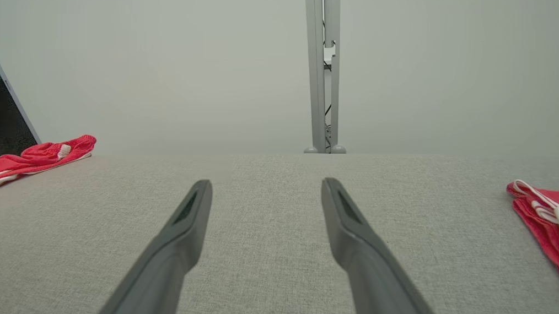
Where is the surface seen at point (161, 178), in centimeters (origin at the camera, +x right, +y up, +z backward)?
(-18.2, -3.3, -40.6)

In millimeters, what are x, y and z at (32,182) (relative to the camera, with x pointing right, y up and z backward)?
(-448, -45, -456)

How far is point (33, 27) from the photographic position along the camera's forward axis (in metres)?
0.713

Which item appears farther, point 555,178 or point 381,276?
point 555,178

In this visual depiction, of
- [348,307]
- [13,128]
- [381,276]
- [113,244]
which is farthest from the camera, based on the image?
[13,128]

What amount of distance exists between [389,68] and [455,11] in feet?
0.508

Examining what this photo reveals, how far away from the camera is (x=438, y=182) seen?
1.134ft

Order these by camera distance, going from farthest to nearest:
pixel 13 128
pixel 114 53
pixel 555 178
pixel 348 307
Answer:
pixel 13 128 > pixel 114 53 > pixel 555 178 > pixel 348 307

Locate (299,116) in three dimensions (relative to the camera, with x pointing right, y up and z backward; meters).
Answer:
(0.049, 0.105, -0.719)

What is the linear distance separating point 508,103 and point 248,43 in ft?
1.959

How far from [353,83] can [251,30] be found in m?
0.272

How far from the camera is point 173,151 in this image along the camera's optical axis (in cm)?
83.5

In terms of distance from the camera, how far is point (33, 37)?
725 mm

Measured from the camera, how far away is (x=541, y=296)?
0.201m

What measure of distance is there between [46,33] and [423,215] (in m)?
0.999

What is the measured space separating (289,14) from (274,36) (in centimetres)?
5.6

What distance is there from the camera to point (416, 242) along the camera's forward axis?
25.4 cm

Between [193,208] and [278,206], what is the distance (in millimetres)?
229

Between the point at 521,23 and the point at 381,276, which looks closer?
the point at 381,276

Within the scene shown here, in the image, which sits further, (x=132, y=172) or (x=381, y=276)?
(x=132, y=172)

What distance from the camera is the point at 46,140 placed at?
903mm

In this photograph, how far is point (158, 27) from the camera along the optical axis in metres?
0.666

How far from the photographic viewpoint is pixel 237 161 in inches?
17.36
